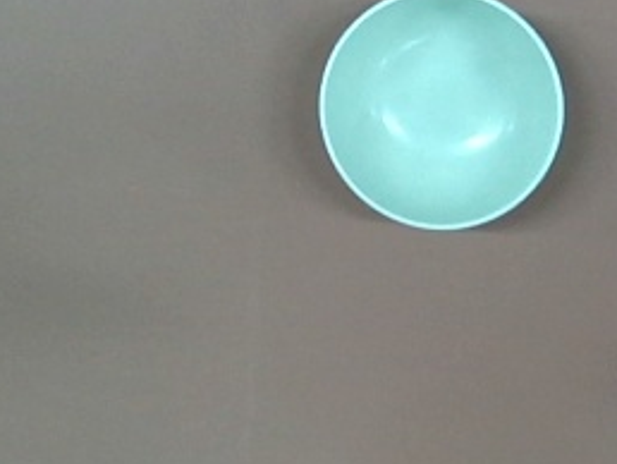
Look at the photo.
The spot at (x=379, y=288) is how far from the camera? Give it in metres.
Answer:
Approximately 0.598 m.
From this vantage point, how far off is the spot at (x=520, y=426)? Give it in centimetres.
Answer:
Somewhere near 60.2 cm.
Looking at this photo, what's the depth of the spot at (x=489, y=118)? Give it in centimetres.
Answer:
That's 54.3 cm.
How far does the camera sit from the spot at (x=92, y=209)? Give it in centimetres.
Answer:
Somewhere near 62.3 cm.
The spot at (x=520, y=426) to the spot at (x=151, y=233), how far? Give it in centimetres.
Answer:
The distance is about 27.0 cm.
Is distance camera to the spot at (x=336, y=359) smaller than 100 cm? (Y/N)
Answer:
Y
